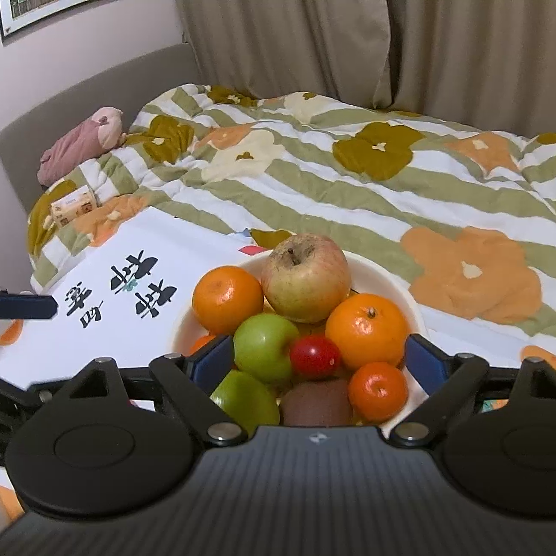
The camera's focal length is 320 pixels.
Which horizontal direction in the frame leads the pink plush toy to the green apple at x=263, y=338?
right
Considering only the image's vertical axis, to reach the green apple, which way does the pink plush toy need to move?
down
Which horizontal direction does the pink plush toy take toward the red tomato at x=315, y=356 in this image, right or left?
right
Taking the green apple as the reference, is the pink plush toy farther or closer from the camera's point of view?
farther
